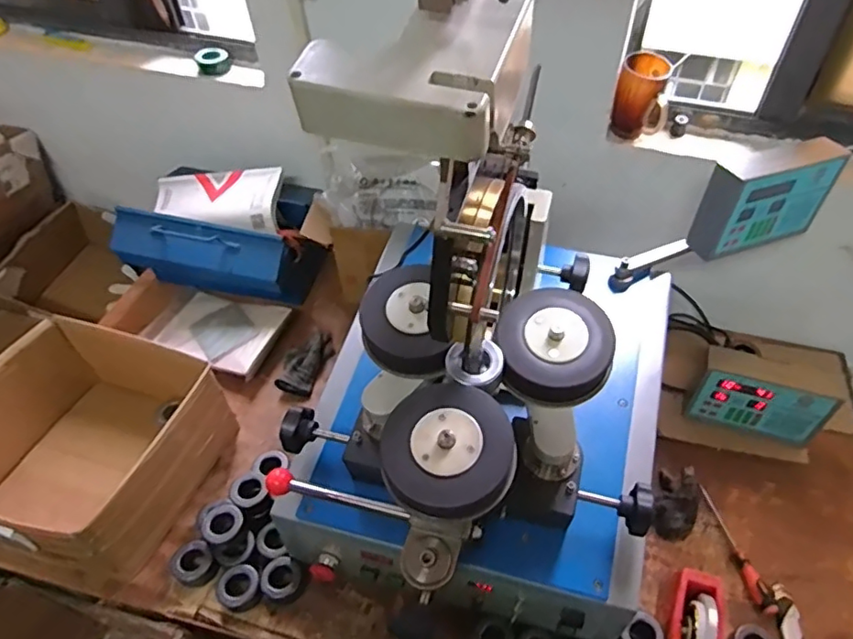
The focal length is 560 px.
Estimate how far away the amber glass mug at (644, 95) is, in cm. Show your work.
Opposite edges: (656, 52), (616, 137)
Actual span ≈ 16.2 cm
Span in the image = √((656 - 616)² + (137 - 52)²) = 94 px
Distance = focal length × actual span / span in the image = 560 × 16.2 / 94 = 96.5 cm
